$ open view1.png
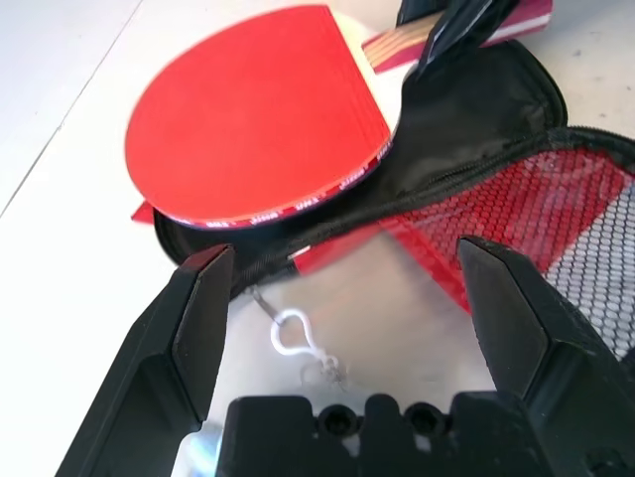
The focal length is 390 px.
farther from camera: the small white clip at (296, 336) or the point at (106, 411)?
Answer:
The small white clip at (296, 336).
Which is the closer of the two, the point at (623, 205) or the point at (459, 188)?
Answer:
The point at (623, 205).
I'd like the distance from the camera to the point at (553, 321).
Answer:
Around 7.7 cm.
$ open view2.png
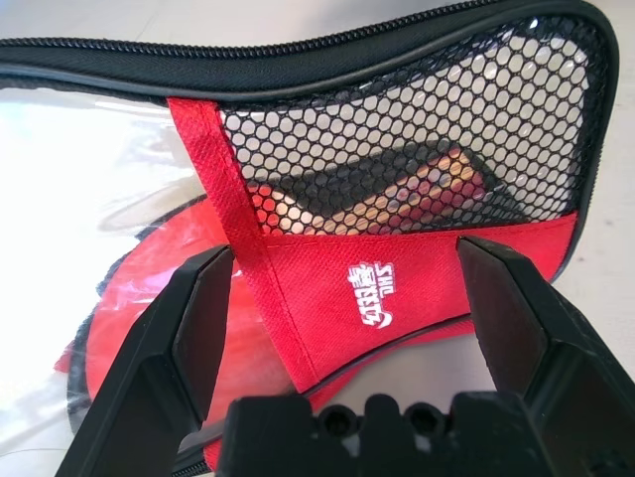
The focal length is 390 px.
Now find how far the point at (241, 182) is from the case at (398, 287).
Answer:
Around 6.9 cm.
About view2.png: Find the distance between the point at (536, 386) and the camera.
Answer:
Around 7.8 cm.
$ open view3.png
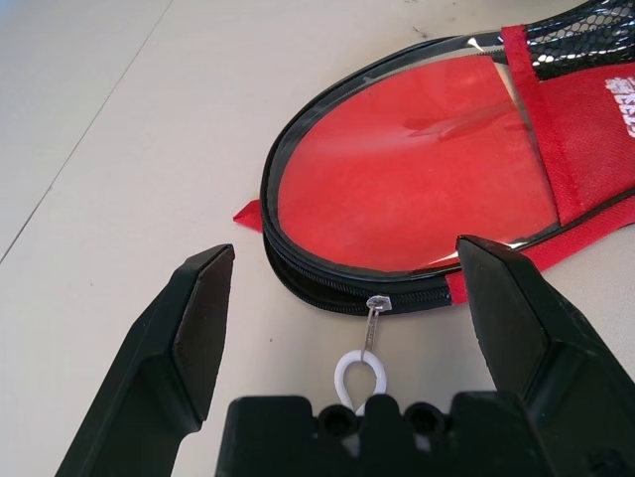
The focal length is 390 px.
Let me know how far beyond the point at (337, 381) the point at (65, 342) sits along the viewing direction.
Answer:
Around 8.4 cm.
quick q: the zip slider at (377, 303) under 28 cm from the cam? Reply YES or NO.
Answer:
YES.
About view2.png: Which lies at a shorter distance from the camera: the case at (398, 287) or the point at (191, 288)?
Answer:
The point at (191, 288).
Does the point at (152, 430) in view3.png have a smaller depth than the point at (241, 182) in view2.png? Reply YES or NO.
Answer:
YES.
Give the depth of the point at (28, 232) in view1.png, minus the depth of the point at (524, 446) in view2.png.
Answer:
28.7 cm.
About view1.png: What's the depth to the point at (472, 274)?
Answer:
Around 11.0 cm.
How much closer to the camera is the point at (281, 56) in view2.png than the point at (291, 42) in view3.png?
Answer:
25.5 cm.
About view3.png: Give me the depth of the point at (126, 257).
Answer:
Around 29.8 cm.
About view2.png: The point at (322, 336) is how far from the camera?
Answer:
Around 15.3 cm.
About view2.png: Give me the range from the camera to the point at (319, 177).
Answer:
Around 12.9 cm.
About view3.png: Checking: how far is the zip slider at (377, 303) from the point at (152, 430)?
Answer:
Around 13.4 cm.
